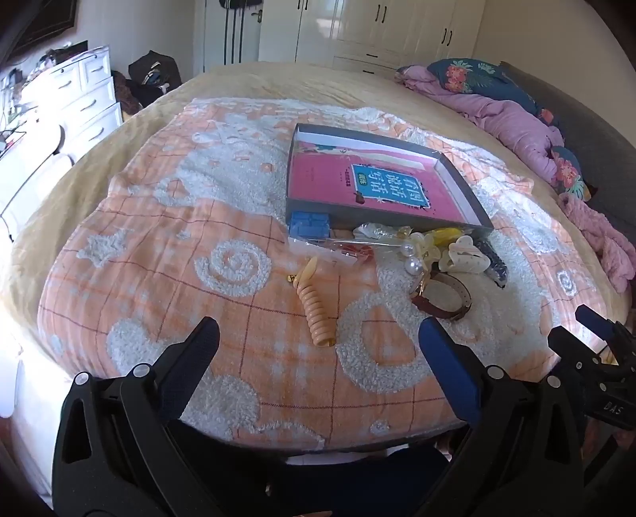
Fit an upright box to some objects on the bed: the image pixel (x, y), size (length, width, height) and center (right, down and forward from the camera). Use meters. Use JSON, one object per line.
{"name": "orange spiral hair tie", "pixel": [321, 330], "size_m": [0.075, 0.024, 0.020], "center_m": [-0.005, 0.038, 0.208]}
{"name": "brown leather watch", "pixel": [423, 304], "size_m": [0.074, 0.053, 0.015], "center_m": [0.134, 0.041, 0.237]}
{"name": "blue plastic block", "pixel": [303, 225], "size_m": [0.041, 0.029, 0.022], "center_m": [-0.010, -0.033, 0.263]}

